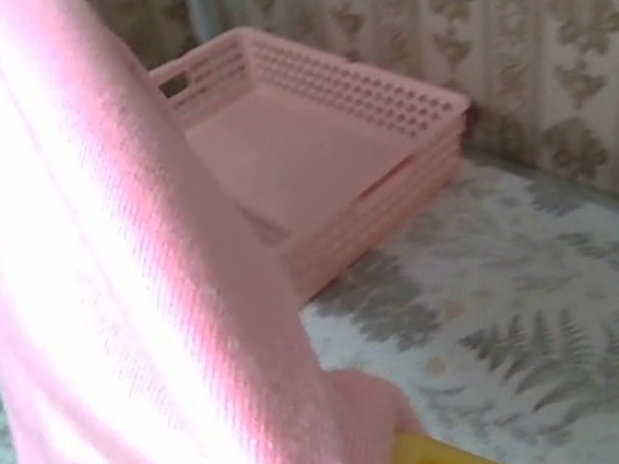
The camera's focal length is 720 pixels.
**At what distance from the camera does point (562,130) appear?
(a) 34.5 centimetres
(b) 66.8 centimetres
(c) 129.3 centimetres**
(b) 66.8 centimetres

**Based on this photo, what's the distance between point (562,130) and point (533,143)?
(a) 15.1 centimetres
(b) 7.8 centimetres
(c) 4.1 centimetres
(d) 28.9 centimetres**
(c) 4.1 centimetres

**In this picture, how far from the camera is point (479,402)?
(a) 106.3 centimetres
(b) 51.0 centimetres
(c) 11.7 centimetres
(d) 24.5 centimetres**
(b) 51.0 centimetres

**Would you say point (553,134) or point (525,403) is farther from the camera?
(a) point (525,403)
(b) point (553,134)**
(b) point (553,134)

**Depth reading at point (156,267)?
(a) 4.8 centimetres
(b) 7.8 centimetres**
(b) 7.8 centimetres

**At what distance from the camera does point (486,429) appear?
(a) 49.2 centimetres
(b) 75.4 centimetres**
(a) 49.2 centimetres

